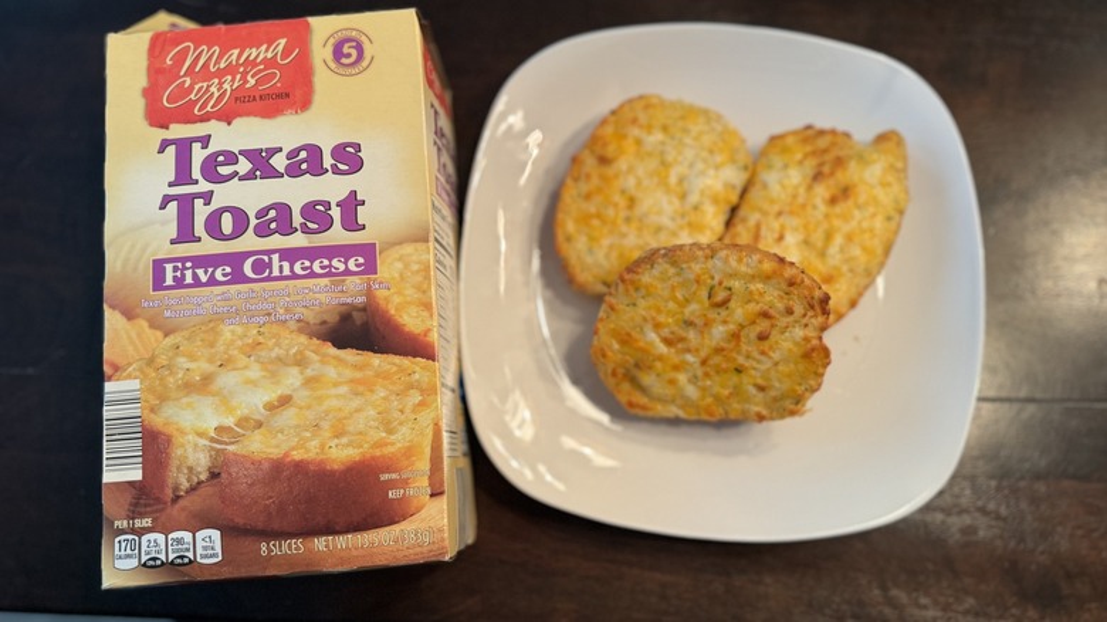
**How much does the nutrition facts panel measure along its longest side?**
about 1.8 inches

**Edge to edge, how wide is the white square plate?**
about 11.4 inches

**Which sits further from the lens, the white square plate or the mama cozzi's logo @ (229, 73)?**
the white square plate

